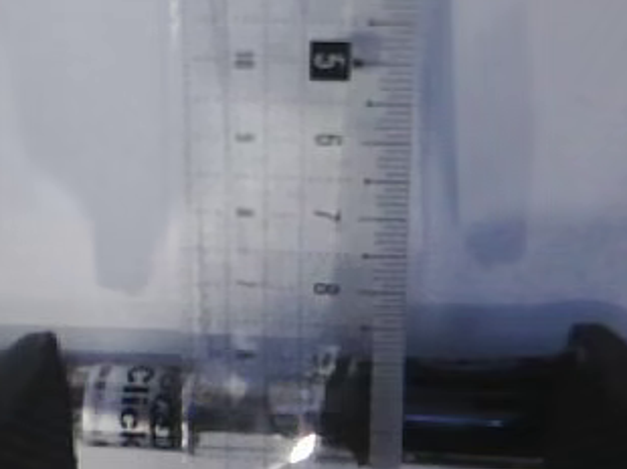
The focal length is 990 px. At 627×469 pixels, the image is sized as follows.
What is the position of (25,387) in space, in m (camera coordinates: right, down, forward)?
(-0.029, 0.015, 0.103)

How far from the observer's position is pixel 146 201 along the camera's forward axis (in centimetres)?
13.7

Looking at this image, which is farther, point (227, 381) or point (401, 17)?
point (227, 381)

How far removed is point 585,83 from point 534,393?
0.043 meters

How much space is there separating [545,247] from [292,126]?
1.51 inches

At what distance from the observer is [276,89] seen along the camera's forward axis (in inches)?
4.88

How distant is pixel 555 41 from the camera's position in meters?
0.122

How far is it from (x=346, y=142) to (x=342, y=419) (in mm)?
40

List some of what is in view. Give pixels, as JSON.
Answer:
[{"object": "clear ruler", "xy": [300, 9]}]

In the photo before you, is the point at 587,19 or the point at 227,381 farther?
the point at 227,381

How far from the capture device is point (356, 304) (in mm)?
133

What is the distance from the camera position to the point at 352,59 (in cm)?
12.1

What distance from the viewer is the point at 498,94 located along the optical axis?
125mm

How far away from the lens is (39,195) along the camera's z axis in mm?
139

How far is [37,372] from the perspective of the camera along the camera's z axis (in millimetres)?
106

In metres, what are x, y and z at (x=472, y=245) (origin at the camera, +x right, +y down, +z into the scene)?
(0.022, 0.001, 0.135)

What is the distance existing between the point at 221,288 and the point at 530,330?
0.043 m
